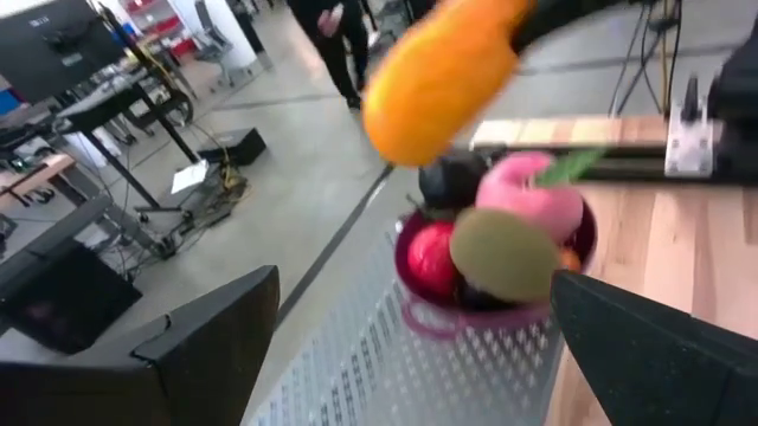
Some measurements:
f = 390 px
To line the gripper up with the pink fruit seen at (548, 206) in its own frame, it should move 4.0 inches right and 1.0 inches down.
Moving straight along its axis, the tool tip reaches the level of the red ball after 6.4 inches.
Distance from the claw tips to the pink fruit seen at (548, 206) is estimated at 7.1 inches.
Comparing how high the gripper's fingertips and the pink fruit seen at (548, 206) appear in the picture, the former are lower.
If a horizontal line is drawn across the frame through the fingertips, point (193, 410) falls below it.
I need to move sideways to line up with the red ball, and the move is 1.0 inches right.
